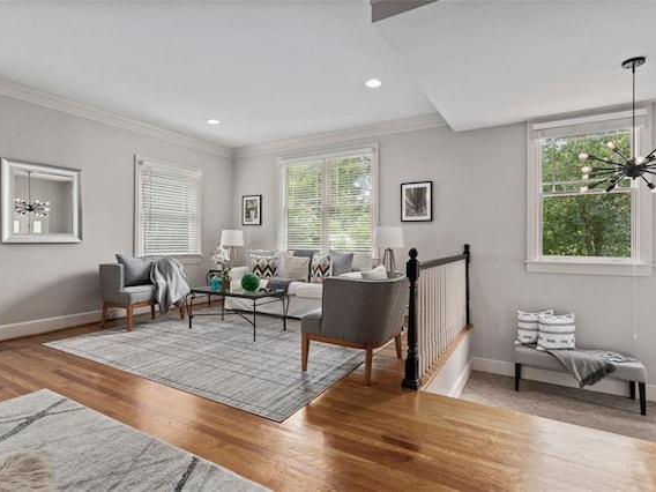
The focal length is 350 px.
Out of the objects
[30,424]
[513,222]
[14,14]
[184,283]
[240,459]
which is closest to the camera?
[240,459]

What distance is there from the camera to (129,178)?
16.9ft

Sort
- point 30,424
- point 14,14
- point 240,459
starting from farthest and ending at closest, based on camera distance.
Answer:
point 14,14 > point 30,424 > point 240,459

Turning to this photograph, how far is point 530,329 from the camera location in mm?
3778

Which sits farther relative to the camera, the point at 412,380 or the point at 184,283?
the point at 184,283

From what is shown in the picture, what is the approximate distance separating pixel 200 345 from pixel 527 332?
3.51m

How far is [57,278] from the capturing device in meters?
4.45

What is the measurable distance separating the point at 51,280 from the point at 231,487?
4105 mm

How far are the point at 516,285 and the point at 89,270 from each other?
5.40m

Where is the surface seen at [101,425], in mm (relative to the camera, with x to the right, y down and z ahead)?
(-1334, 1061, 2139)

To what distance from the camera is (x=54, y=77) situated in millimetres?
3875

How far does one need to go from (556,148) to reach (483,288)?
182 centimetres

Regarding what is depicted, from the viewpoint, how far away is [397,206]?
494 centimetres

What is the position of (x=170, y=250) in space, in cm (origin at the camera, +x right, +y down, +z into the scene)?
(-250, 6, 573)

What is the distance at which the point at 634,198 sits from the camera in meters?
3.49

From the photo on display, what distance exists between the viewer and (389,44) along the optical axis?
8.03 feet

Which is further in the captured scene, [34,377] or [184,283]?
[184,283]

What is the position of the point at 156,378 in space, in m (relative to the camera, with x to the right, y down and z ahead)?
(-1.34, 1.04, 2.83)

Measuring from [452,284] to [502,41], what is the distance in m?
2.26

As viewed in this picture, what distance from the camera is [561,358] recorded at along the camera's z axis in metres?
3.42

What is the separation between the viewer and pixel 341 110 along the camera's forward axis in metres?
4.56

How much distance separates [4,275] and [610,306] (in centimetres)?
656

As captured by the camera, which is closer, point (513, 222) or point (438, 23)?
point (438, 23)
